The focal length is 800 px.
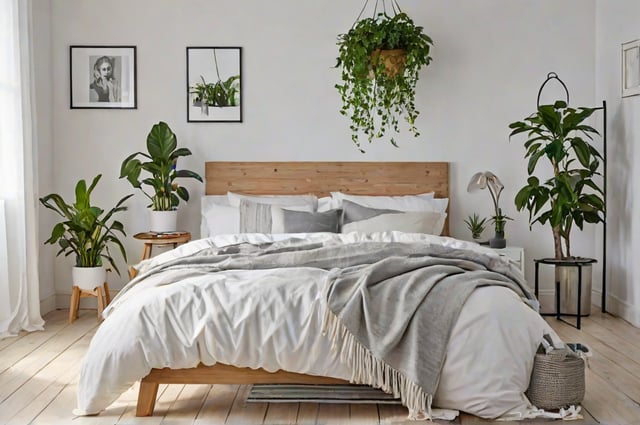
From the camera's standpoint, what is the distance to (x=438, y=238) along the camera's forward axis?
507 centimetres

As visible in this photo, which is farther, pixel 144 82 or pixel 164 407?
pixel 144 82

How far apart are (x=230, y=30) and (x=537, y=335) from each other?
365cm

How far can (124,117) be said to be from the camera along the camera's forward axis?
6.19 metres

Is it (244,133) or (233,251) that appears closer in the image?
(233,251)

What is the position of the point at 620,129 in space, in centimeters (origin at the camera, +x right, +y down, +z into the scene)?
(217, -60, 574)

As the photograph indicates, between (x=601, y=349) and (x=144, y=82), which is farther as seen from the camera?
(x=144, y=82)

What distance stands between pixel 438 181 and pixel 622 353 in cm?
198

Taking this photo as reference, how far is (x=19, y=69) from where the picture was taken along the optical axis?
5328 millimetres

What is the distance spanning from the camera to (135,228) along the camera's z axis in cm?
624

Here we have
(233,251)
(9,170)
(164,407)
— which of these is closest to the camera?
(164,407)

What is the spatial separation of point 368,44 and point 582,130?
65.5 inches

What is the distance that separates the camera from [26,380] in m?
4.15

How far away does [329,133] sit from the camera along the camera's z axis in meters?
6.16

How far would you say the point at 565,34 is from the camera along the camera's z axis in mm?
6137

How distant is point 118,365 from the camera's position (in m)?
3.48

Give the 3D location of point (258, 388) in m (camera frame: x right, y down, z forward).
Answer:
(-0.30, 0.86, 3.88)

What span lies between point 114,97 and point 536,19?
131 inches

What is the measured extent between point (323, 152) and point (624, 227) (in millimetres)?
2278

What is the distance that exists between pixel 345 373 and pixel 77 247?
9.77 ft

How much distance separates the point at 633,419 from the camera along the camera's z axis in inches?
138

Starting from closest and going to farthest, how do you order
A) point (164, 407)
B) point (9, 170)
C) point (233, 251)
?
point (164, 407) < point (233, 251) < point (9, 170)

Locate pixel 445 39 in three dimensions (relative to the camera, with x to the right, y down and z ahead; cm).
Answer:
(97, -133, 612)
